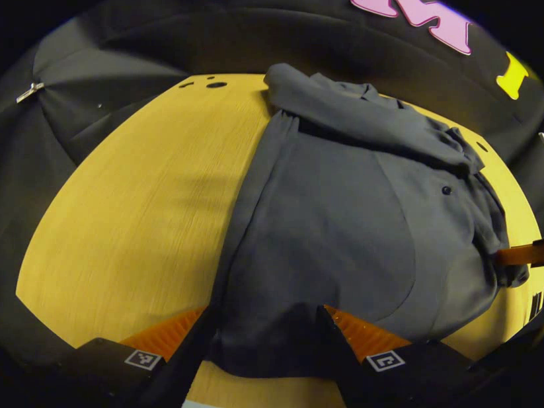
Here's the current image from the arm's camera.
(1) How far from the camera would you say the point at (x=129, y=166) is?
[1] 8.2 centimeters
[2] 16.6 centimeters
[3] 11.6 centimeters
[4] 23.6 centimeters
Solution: 4
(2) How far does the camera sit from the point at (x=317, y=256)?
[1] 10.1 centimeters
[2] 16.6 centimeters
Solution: 2
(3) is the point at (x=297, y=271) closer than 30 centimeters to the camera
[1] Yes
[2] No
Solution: 1
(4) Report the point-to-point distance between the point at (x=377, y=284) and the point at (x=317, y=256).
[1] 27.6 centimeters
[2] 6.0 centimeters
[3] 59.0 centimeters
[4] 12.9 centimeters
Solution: 2
